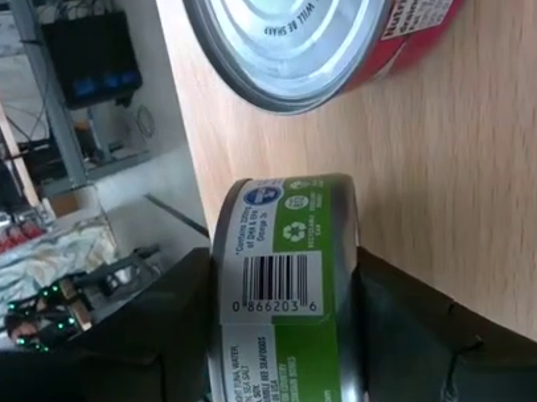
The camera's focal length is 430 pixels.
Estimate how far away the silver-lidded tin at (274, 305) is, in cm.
9.0
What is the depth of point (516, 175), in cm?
10.0
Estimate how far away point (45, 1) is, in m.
2.592
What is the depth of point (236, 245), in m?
0.098
